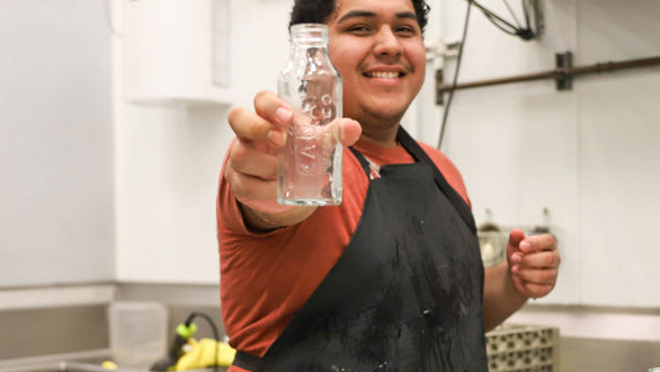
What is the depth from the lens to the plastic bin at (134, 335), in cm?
416.4
